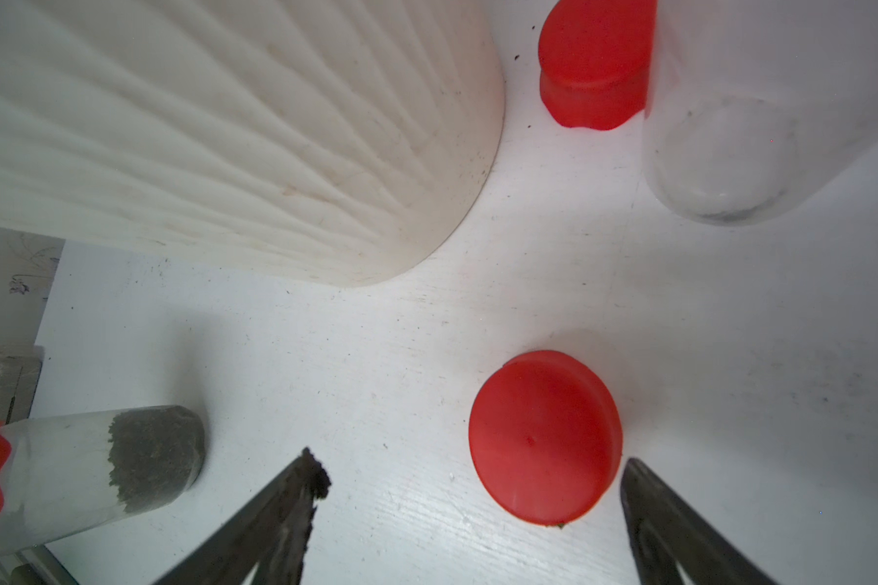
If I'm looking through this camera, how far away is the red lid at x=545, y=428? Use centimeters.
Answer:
14.4 cm
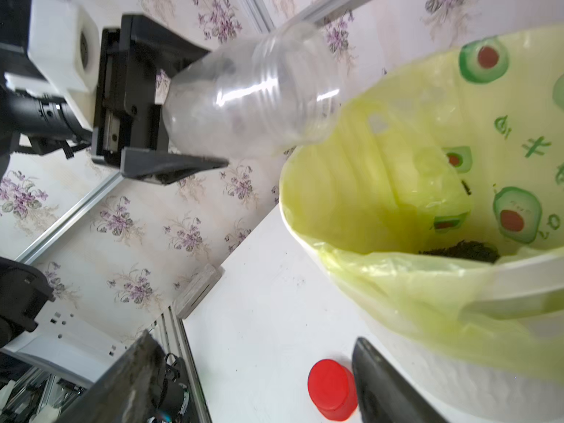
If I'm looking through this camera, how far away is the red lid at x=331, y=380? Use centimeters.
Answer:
36.5 cm
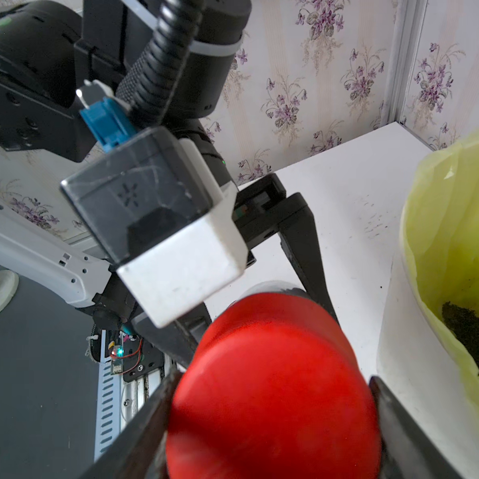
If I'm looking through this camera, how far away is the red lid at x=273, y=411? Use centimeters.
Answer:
7.8 cm
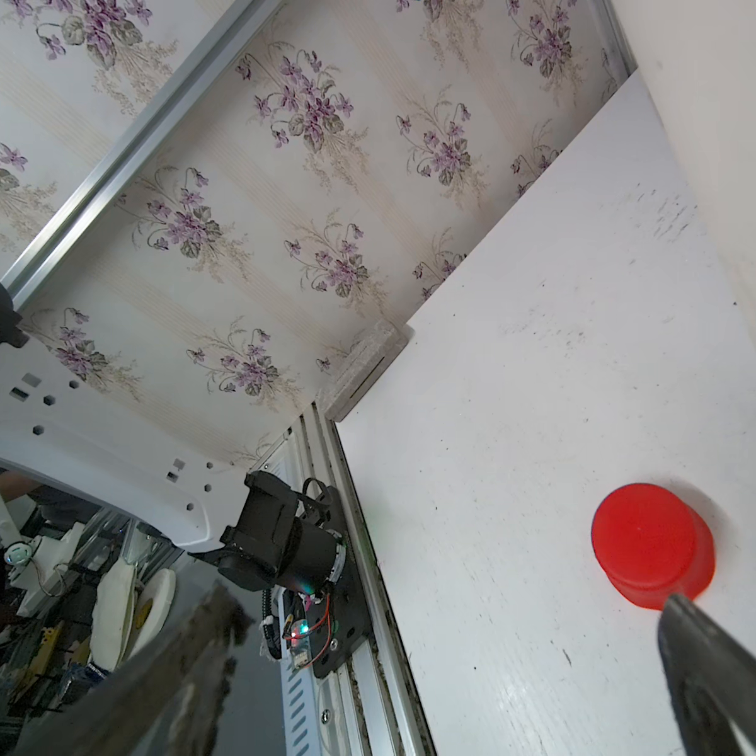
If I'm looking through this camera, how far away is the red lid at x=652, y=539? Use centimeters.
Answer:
26.4 cm
